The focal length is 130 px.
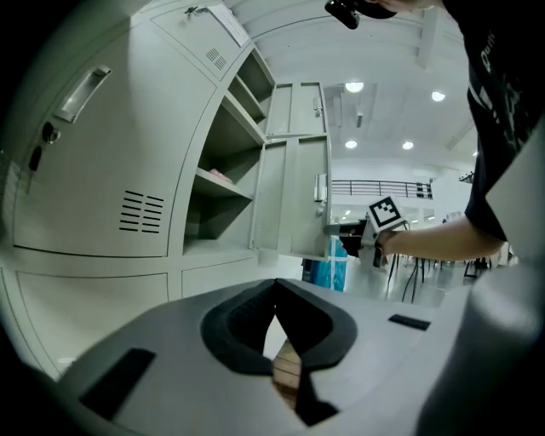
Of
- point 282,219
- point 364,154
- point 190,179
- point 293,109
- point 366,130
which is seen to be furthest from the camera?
point 364,154

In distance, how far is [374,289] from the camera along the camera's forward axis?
3164mm

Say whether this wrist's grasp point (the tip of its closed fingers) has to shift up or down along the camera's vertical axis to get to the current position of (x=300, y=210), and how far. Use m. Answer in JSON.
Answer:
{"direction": "up", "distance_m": 0.073}

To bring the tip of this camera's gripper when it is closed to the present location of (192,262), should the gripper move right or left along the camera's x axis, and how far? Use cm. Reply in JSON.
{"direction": "left", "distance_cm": 17.4}

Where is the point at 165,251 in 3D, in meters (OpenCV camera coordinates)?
(-0.189, 0.061, 0.183)

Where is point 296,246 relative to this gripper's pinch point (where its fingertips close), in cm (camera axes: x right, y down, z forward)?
(6.6, 3.9, 28.1)

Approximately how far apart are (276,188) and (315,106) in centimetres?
44.6

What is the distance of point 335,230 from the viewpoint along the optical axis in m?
0.297

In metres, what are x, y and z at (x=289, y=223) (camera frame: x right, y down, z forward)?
(0.055, 0.022, 0.410)

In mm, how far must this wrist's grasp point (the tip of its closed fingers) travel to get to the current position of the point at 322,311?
54

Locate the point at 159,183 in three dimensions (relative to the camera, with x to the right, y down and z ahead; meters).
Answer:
(-0.191, -0.056, 0.171)

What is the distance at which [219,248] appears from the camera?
14.30 inches

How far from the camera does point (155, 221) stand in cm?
16.8

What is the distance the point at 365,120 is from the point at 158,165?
6140 mm

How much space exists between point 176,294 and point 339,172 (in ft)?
24.316

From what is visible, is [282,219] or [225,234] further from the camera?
[225,234]

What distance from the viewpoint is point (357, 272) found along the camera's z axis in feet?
11.242

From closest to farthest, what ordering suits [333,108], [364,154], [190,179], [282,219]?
[190,179] < [282,219] < [333,108] < [364,154]

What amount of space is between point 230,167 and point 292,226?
42.6 centimetres

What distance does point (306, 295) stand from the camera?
0.253 ft

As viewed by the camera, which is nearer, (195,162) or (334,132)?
(195,162)

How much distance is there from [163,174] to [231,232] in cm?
39.4

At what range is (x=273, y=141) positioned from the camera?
48.5 centimetres

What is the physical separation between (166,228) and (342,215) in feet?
22.598

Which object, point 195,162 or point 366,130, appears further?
point 366,130

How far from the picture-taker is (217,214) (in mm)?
591

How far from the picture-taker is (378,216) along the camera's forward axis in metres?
0.217
